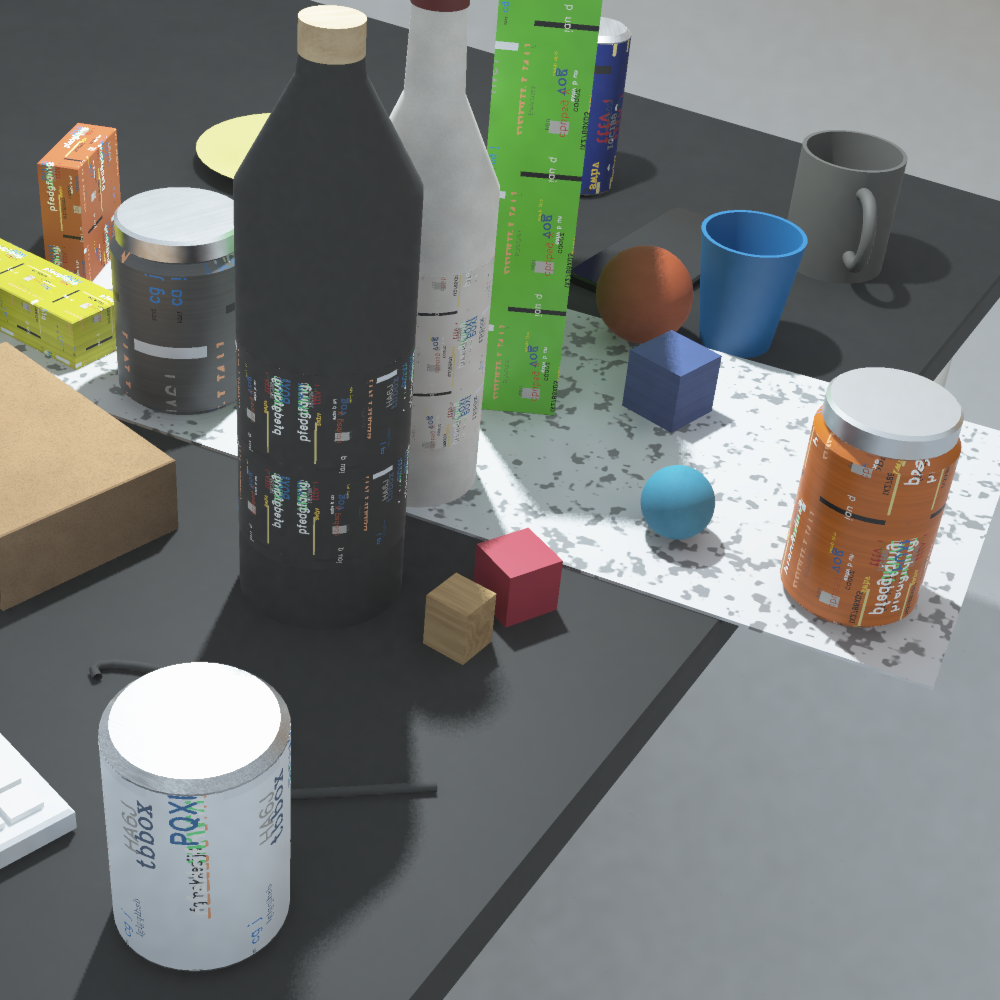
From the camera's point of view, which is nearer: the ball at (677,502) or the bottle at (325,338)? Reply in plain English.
Pretty sure it's the bottle.
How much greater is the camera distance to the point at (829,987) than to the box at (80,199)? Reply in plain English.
524 mm farther.
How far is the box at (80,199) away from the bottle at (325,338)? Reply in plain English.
About 411 mm.
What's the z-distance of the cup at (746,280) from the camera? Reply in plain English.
Approximately 1079 mm.
